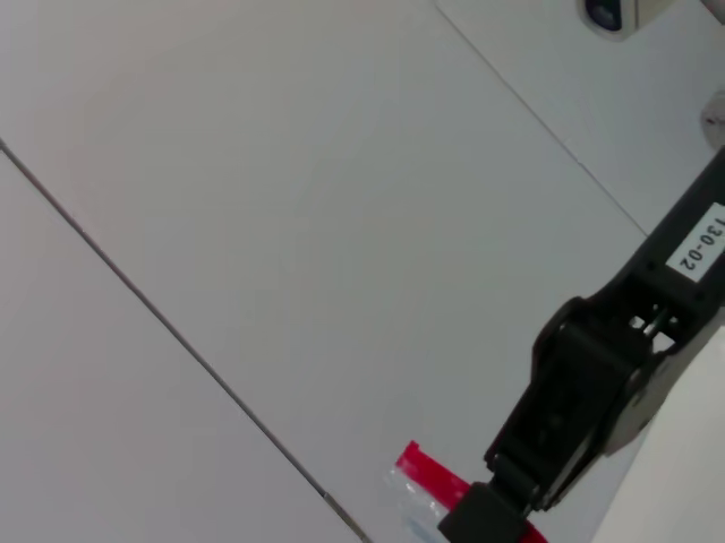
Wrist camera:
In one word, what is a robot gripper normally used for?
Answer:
Grasping
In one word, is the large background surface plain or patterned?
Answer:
Plain
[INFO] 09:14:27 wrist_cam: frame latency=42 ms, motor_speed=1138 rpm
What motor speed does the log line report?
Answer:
1138 rpm
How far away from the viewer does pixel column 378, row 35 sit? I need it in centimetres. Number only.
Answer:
54.4
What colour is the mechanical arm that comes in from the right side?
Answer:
Black
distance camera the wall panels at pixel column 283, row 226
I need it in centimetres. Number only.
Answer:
45.5
